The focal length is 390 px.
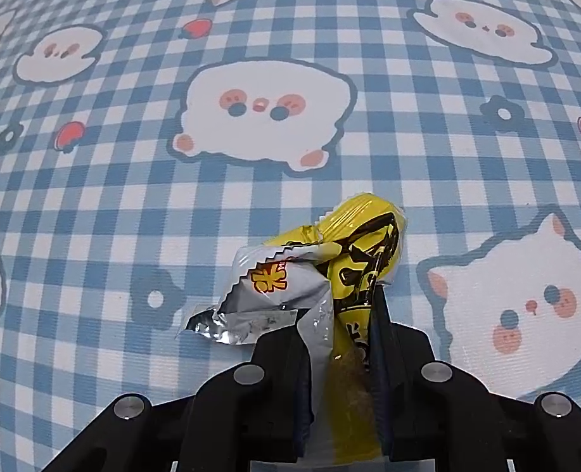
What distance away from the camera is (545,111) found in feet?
0.645

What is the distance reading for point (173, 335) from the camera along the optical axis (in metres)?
0.171

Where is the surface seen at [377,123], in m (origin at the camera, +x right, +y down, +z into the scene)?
(0.047, -0.061, 0.202)

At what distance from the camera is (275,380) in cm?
7.9

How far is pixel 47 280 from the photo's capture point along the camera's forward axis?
0.187 meters

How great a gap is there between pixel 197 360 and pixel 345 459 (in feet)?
0.294

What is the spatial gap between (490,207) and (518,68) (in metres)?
0.115

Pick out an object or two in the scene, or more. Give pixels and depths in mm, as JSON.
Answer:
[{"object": "blue-and-white checked tablecloth", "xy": [280, 34], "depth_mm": 236}]

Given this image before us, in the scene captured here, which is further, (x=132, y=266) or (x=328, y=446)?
(x=132, y=266)

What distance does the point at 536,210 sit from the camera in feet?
0.573

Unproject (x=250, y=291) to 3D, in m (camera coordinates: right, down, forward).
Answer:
(-0.011, 0.015, 0.103)

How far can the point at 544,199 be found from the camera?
17.6cm

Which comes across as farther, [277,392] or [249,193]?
[249,193]

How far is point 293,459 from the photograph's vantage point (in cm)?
6.6

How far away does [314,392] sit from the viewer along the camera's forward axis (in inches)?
3.76

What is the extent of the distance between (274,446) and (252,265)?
0.051m

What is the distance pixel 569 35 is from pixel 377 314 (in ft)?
0.967
